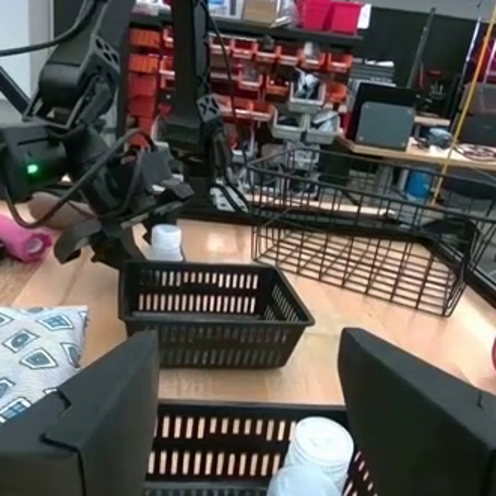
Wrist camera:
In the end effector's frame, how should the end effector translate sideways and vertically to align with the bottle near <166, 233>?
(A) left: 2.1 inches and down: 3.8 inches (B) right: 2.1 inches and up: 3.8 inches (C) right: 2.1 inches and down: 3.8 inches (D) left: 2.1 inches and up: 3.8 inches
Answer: (A)
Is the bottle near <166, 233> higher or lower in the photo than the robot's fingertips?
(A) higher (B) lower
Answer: (A)
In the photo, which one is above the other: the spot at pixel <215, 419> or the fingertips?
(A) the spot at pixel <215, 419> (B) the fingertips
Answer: (B)
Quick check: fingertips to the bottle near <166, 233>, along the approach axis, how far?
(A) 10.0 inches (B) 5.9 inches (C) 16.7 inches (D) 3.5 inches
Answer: (C)
